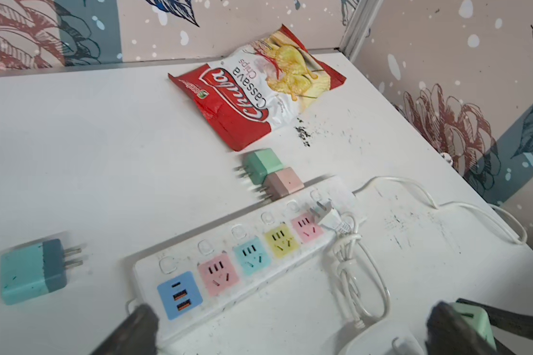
<question>The blue square socket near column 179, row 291 is where the teal plug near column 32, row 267 has to end up. Which way does it move, left or right?
A: left
B: right</question>
<answer>B</answer>
<question>If the gripper moves 7 cm forward, will its fingertips overshoot the blue square socket?
A: Yes
B: No</question>
<answer>B</answer>
